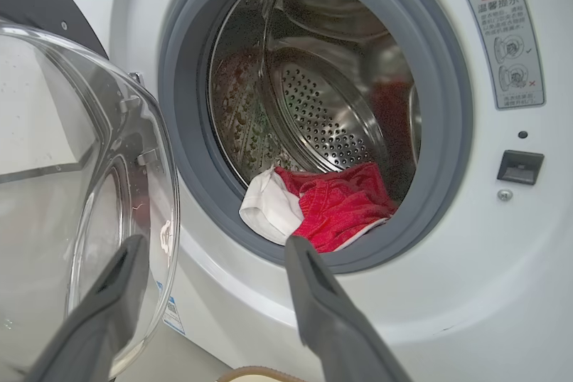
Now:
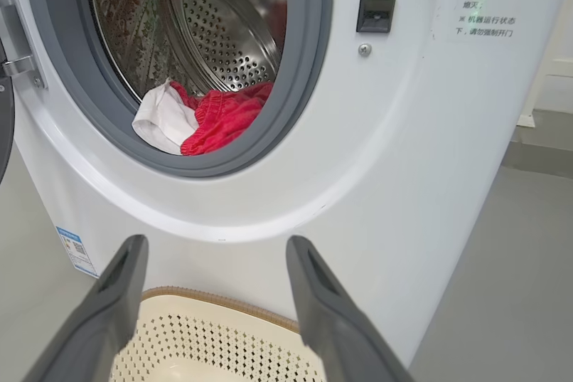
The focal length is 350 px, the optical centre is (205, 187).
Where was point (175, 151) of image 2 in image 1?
[280, 240]
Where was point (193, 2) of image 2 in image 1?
[291, 77]
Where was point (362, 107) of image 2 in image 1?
[497, 244]
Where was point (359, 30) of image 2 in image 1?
[500, 177]
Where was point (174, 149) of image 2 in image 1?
[278, 237]
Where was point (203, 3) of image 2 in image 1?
[302, 78]
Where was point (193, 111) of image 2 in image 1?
[296, 198]
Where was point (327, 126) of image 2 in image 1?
[455, 253]
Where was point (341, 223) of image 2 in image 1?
[465, 349]
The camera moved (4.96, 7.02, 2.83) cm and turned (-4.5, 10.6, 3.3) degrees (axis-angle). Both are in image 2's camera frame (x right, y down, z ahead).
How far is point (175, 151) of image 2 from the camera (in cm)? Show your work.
Match in image 1: (280, 240)
Lens distortion: small
Corrected for the turn = (280, 240) rotated by (4.5, -10.6, -3.3) degrees = (216, 209)
Shift in y = 209 - 151 = 58 px
Pixels from centre = 209 - 187 = 22 px
Depth = (focal length · move down - pixels from centre · move ahead) / shift = (350 · 7.02 - 22 · 2.83) / 58 = (2457 - 62.26) / 58 = 2394.74 / 58 = 41.3 cm
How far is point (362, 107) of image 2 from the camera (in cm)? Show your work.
Match in image 1: (497, 244)
Lens distortion: too large to triangulate
Estimated depth ≈ 26.2 cm
